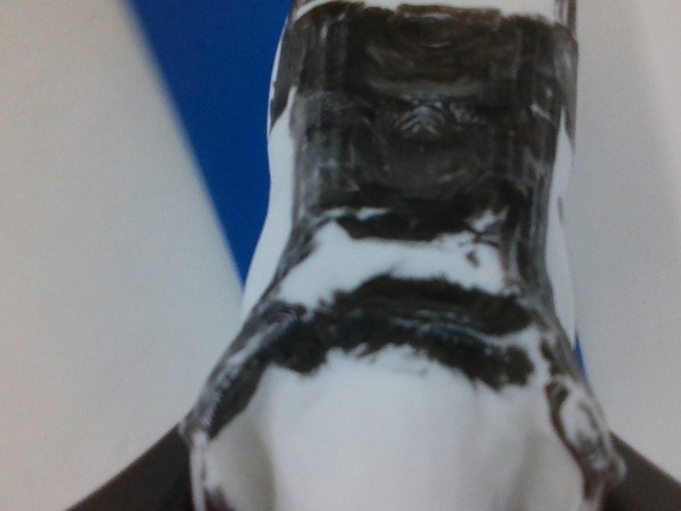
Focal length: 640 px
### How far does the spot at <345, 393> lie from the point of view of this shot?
around 7.9 cm

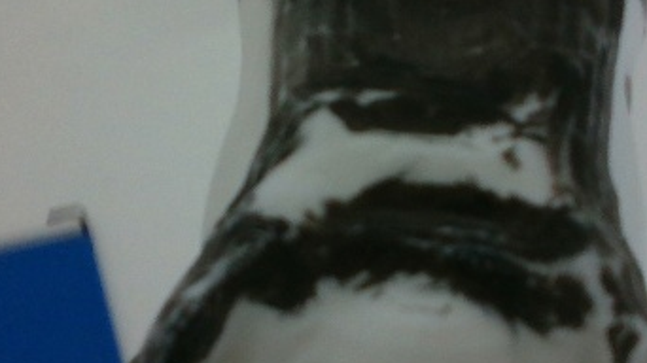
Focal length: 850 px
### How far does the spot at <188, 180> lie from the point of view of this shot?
around 24.0 cm

